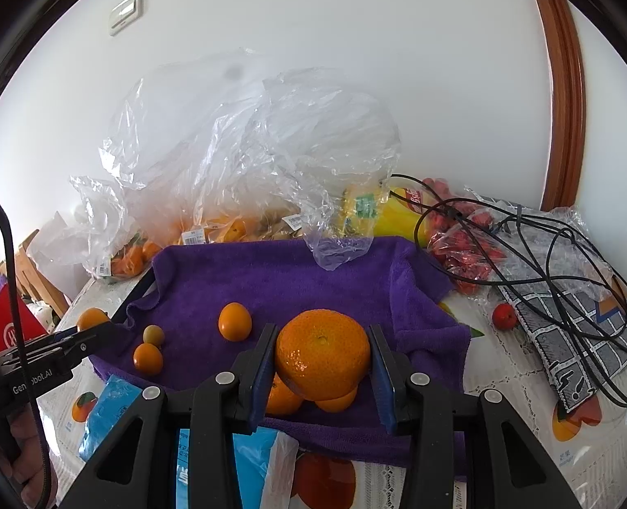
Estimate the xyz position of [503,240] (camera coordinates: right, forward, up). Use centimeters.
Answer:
(22.3, 23.6, 2.0)

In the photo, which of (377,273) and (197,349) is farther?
(377,273)

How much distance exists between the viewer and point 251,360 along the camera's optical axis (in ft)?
0.276

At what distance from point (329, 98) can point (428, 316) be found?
0.571 feet

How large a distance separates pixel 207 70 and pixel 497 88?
43.4cm

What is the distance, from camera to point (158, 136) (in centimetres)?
20.9

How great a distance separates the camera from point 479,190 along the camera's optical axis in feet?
1.234

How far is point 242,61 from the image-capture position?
219 mm

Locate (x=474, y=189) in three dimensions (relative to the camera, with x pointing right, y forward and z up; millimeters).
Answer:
(288, 377, 121)

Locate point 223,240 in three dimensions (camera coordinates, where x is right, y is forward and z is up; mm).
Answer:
(-120, 321, 20)

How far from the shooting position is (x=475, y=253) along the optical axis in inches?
8.95

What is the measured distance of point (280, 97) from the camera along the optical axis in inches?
5.45

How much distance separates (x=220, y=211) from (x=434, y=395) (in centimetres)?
31.2

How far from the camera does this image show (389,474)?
0.113m

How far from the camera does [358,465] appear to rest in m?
0.123

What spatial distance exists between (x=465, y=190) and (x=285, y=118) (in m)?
0.285

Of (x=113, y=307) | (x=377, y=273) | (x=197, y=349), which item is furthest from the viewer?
(x=113, y=307)

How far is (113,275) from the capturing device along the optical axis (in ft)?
1.062

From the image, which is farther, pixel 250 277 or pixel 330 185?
pixel 250 277

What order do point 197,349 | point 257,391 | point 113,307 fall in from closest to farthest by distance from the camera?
1. point 257,391
2. point 197,349
3. point 113,307

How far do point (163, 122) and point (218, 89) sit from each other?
7.0 cm

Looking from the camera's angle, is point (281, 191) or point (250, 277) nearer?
point (281, 191)

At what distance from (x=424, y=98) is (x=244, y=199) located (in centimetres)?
30.9
